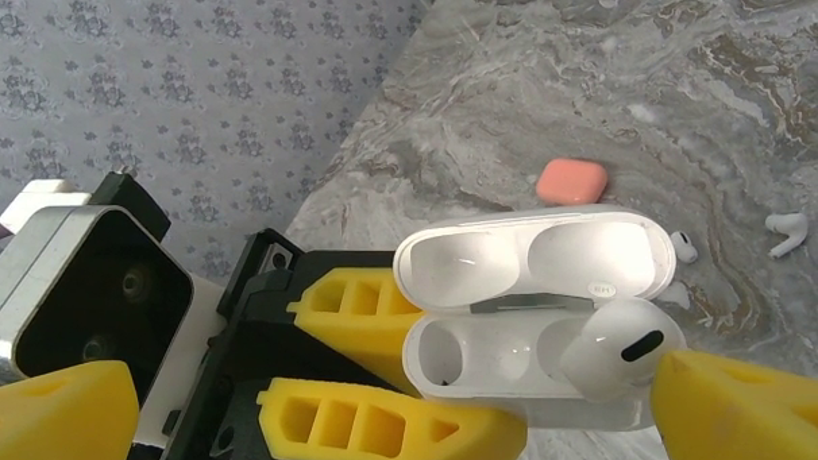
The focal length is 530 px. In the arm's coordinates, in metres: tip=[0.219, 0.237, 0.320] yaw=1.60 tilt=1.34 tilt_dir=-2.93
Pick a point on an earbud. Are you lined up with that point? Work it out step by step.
Earbud: at (624, 346)
Where the gripper would land if it went straight down: (496, 441)
Error right in the picture ≈ 0.034 m
Error up in the picture ≈ 0.005 m
Picture right, in the arm's axes = (cos(yaw), sin(yaw)) = (cos(1.60), sin(1.60)) = (-0.029, 1.000)
Picture up, in the arm's axes = (-sin(yaw), cos(yaw)) = (-1.000, -0.029)
Move = error right × picture right + error up × picture up = 0.034 × (-0.029, 1.000) + 0.005 × (-1.000, -0.029) = (-0.006, 0.034) m
Goal = tip + move = (0.219, 0.237) + (-0.006, 0.034) = (0.213, 0.271) m
Length of the move = √((-0.006)² + 0.034²) = 0.035 m
Lined up (within 0.02 m)? 0.035 ≥ 0.02, so no
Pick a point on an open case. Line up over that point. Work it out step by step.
Open case: at (521, 363)
Where the gripper would land if it went straight down: (496, 441)
Error right in the picture ≈ 0.012 m
Error up in the picture ≈ 0.012 m
Picture right, in the arm's axes = (cos(yaw), sin(yaw)) = (cos(1.60), sin(1.60)) = (-0.029, 1.000)
Picture up, in the arm's axes = (-sin(yaw), cos(yaw)) = (-1.000, -0.029)
Move = error right × picture right + error up × picture up = 0.012 × (-0.029, 1.000) + 0.012 × (-1.000, -0.029) = (-0.012, 0.012) m
Goal = tip + move = (0.219, 0.237) + (-0.012, 0.012) = (0.207, 0.249) m
Length of the move = √((-0.012)² + 0.012²) = 0.017 m
Lined up to begin with (within 0.02 m)? 0.017 < 0.02, so yes
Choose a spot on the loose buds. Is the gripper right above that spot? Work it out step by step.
Loose buds: at (794, 225)
Where the gripper would land if it went straight down: (496, 441)
Error right in the picture ≈ 0.105 m
Error up in the picture ≈ 0.181 m
Picture right, in the arm's axes = (cos(yaw), sin(yaw)) = (cos(1.60), sin(1.60)) = (-0.029, 1.000)
Picture up, in the arm's axes = (-sin(yaw), cos(yaw)) = (-1.000, -0.029)
Move = error right × picture right + error up × picture up = 0.105 × (-0.029, 1.000) + 0.181 × (-1.000, -0.029) = (-0.184, 0.100) m
Goal = tip + move = (0.219, 0.237) + (-0.184, 0.100) = (0.035, 0.337) m
Length of the move = √((-0.184)² + 0.100²) = 0.209 m
Lined up (within 0.02 m)? 0.209 ≥ 0.02, so no
